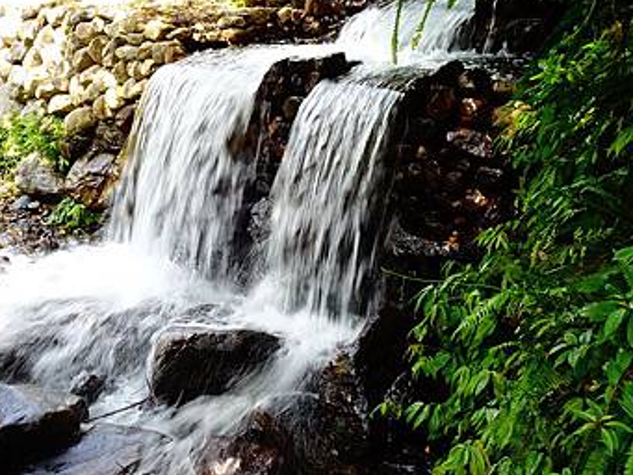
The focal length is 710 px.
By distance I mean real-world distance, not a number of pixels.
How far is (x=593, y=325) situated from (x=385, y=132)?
3.96 meters

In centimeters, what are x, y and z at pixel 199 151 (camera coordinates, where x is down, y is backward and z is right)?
(-96, -782, -131)

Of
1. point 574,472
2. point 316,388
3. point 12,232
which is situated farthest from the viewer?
point 12,232

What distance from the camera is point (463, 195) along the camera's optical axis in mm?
6029

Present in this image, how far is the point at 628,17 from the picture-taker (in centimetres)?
273

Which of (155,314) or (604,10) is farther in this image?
(155,314)

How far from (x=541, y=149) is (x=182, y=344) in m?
3.39

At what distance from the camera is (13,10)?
1087 centimetres

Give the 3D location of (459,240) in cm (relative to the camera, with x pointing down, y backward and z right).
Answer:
(2, -597, 115)

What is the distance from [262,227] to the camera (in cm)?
741

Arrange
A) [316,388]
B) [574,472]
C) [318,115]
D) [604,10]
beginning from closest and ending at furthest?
[574,472], [604,10], [316,388], [318,115]

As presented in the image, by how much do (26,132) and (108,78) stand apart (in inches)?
67.2

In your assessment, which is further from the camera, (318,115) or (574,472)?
(318,115)

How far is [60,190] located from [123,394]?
429 cm

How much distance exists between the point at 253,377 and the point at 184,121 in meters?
3.54

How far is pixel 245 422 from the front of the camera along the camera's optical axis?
4837 mm

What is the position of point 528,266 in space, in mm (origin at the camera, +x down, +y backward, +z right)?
(130, -3384, 957)

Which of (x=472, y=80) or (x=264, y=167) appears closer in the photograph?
(x=472, y=80)

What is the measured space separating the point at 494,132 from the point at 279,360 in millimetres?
2573

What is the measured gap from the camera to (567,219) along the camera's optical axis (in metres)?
2.84

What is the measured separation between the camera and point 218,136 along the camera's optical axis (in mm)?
7692

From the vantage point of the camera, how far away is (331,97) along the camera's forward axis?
6894 millimetres

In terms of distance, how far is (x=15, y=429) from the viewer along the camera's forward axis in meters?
4.91
